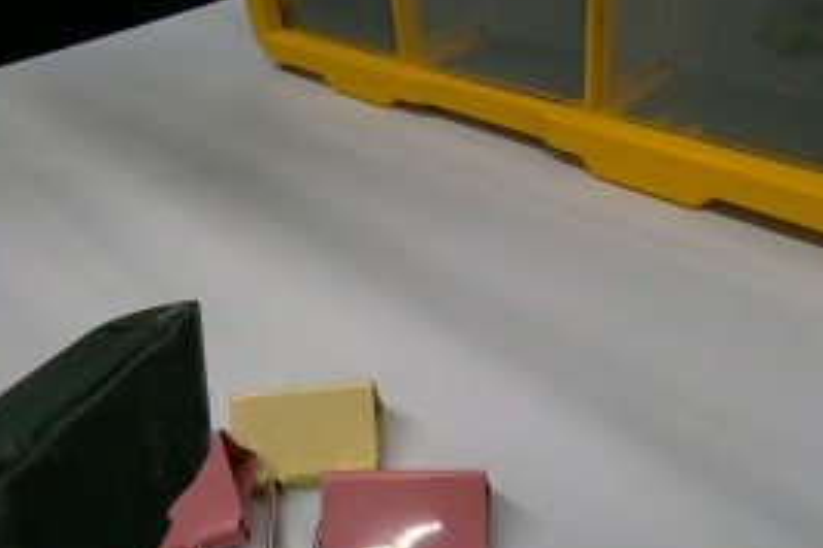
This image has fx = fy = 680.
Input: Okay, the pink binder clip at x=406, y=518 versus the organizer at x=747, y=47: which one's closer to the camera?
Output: the pink binder clip
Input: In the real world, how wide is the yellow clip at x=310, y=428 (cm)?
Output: 2.7 cm
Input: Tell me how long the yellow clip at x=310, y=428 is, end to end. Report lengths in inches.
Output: 1.5 in
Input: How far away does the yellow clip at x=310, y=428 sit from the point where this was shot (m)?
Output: 0.189 m
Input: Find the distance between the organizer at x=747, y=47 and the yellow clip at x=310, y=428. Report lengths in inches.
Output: 7.9 in
